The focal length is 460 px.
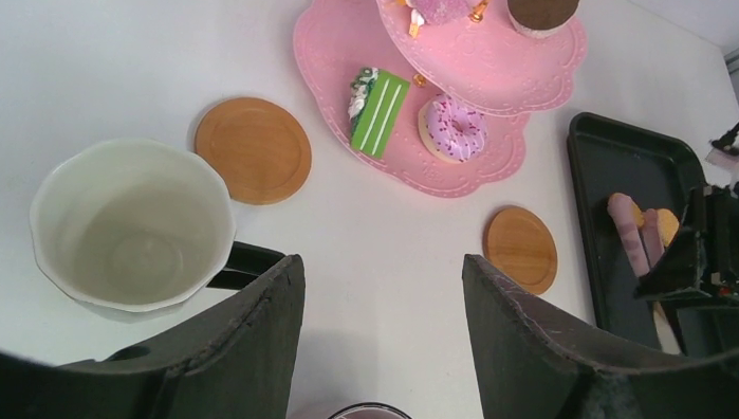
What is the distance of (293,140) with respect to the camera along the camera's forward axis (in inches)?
14.86

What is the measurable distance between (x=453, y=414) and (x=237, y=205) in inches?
9.36

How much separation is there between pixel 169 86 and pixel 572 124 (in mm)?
420

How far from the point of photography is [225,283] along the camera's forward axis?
0.864 feet

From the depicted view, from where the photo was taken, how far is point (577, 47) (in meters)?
0.380

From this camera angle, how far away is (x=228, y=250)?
0.224 meters

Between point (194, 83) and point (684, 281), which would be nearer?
point (194, 83)

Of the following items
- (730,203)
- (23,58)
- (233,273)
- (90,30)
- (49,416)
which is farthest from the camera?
(730,203)

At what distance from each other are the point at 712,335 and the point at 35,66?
720 millimetres

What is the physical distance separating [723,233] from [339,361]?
1.110 ft

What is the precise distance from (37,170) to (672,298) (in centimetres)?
52.5

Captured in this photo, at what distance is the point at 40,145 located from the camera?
307 mm

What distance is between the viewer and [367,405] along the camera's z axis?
25.2 centimetres

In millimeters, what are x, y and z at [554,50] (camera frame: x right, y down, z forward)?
(157, -135, 376)

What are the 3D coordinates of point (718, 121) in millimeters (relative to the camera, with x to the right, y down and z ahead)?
(562, -142, 703)

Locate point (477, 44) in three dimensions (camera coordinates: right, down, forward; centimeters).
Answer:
(8.6, -13.1, 35.9)

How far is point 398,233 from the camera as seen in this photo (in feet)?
1.298

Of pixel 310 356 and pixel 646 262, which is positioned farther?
pixel 646 262

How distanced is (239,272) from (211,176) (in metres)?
0.051

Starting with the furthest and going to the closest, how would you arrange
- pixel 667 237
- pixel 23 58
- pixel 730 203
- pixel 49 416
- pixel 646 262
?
pixel 667 237 > pixel 646 262 > pixel 730 203 > pixel 23 58 > pixel 49 416

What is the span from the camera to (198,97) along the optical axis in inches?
14.22

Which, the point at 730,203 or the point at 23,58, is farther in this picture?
the point at 730,203

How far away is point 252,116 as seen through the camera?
369 mm
